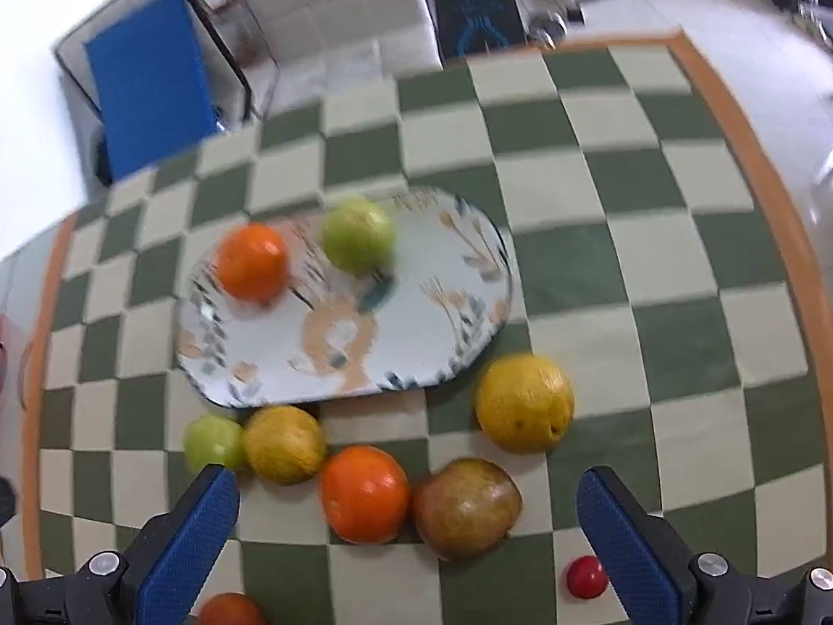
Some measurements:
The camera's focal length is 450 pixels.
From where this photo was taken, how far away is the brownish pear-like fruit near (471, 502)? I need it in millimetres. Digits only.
236
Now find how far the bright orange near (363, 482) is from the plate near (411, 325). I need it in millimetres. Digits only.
120
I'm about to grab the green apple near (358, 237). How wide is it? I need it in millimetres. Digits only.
52
